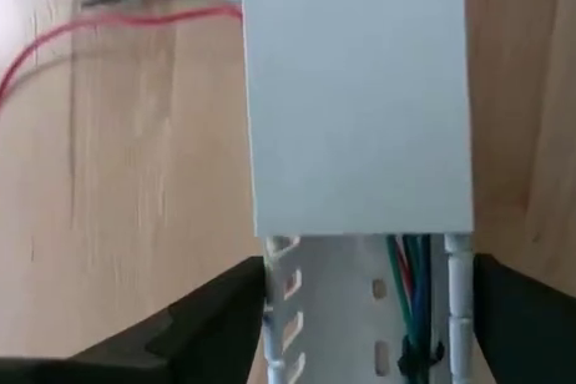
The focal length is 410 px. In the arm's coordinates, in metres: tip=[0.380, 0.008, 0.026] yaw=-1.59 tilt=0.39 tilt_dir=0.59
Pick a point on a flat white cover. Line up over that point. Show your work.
Flat white cover: pixel (358, 102)
Going straight down, the gripper lands at: (371, 265)
Gap right in the image ~ 0.002 m
Gap up in the image ~ 0.041 m
Image right, in the arm's axes = (cos(yaw), sin(yaw)) = (cos(-1.59), sin(-1.59)) = (-0.019, -1.000)
Image up, in the arm's axes = (-sin(yaw), cos(yaw)) = (1.000, -0.019)
Move = gap right * image right + gap up * image up = 0.002 * (-0.019, -1.000) + 0.041 * (1.000, -0.019) = (0.041, -0.003) m
New position = tip + move = (0.380, 0.008) + (0.041, -0.003) = (0.421, 0.005) m
Distance to move = sqrt(0.041**2 + (-0.003)**2) = 0.041 m
Already lined up (within 0.02 m)? 0.041 >= 0.02, so no
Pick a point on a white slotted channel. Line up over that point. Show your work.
White slotted channel: pixel (359, 339)
Going straight down, the gripper lands at: (371, 265)
Gap right in the image ~ -0.004 m
Gap up in the image ~ -0.025 m
Image right, in the arm's axes = (cos(yaw), sin(yaw)) = (cos(-1.59), sin(-1.59)) = (-0.019, -1.000)
Image up, in the arm's axes = (-sin(yaw), cos(yaw)) = (1.000, -0.019)
Move = gap right * image right + gap up * image up = -0.004 * (-0.019, -1.000) + (-0.025) * (1.000, -0.019) = (-0.025, 0.004) m
New position = tip + move = (0.380, 0.008) + (-0.025, 0.004) = (0.355, 0.012) m
Distance to move = sqrt((-0.025)**2 + 0.004**2) = 0.025 m
Already lined up (within 0.02 m)? 0.025 >= 0.02, so no
